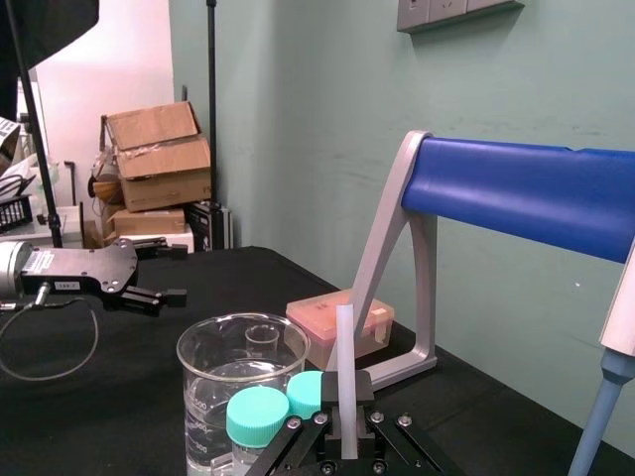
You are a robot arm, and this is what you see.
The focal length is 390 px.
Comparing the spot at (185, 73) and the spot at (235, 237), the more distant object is the spot at (185, 73).
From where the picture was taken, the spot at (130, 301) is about 0.4 meters away.
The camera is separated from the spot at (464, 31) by 0.7 meters.
